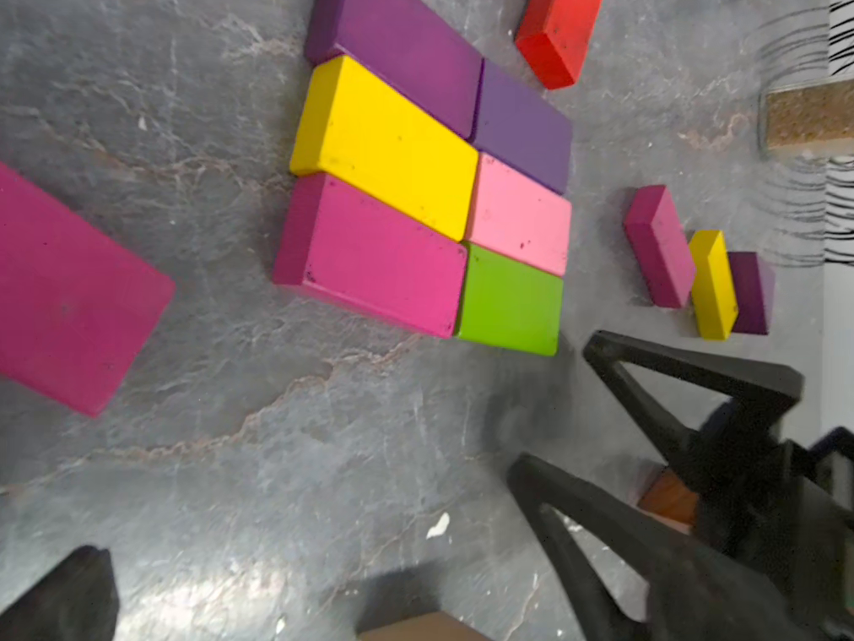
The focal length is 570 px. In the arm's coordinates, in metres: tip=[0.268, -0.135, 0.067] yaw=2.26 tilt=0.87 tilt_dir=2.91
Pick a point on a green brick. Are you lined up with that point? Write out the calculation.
Green brick: pixel (511, 293)
Spot straight below the gripper: (210, 473)
Gap right in the image ≈ 0.106 m
Gap up in the image ≈ 0.037 m
Image right, in the arm's axes = (cos(yaw), sin(yaw)) = (cos(2.26), sin(2.26)) = (-0.636, 0.772)
Image up, in the arm's axes = (-sin(yaw), cos(yaw)) = (-0.772, -0.636)
Move = gap right × image right + gap up × image up = 0.106 × (-0.636, 0.772) + 0.037 × (-0.772, -0.636) = (-0.096, 0.058) m
Goal = tip + move = (0.268, -0.135) + (-0.096, 0.058) = (0.172, -0.077) m
Length of the move = √((-0.096)² + 0.058²) = 0.112 m
Lined up (within 0.02 m)? 0.112 ≥ 0.02, so no
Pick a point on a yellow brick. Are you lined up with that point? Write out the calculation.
Yellow brick: pixel (364, 138)
Spot straight below the gripper: (210, 473)
Gap right in the image ≈ 0.038 m
Gap up in the image ≈ 0.079 m
Image right, in the arm's axes = (cos(yaw), sin(yaw)) = (cos(2.26), sin(2.26)) = (-0.636, 0.772)
Image up, in the arm's axes = (-sin(yaw), cos(yaw)) = (-0.772, -0.636)
Move = gap right × image right + gap up × image up = 0.038 × (-0.636, 0.772) + 0.079 × (-0.772, -0.636) = (-0.085, -0.021) m
Goal = tip + move = (0.268, -0.135) + (-0.085, -0.021) = (0.183, -0.156) m
Length of the move = √((-0.085)² + (-0.021)²) = 0.088 m
Lined up (within 0.02 m)? 0.088 ≥ 0.02, so no
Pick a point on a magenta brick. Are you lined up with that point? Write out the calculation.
Magenta brick: pixel (651, 223)
Spot straight below the gripper: (210, 473)
Gap right in the image ≈ 0.228 m
Gap up in the image ≈ 0.064 m
Image right, in the arm's axes = (cos(yaw), sin(yaw)) = (cos(2.26), sin(2.26)) = (-0.636, 0.772)
Image up, in the arm's axes = (-sin(yaw), cos(yaw)) = (-0.772, -0.636)
Move = gap right × image right + gap up × image up = 0.228 × (-0.636, 0.772) + 0.064 × (-0.772, -0.636) = (-0.194, 0.135) m
Goal = tip + move = (0.268, -0.135) + (-0.194, 0.135) = (0.074, 0.000) m
Length of the move = √((-0.194)² + 0.135²) = 0.236 m
Lined up (within 0.02 m)? 0.236 ≥ 0.02, so no
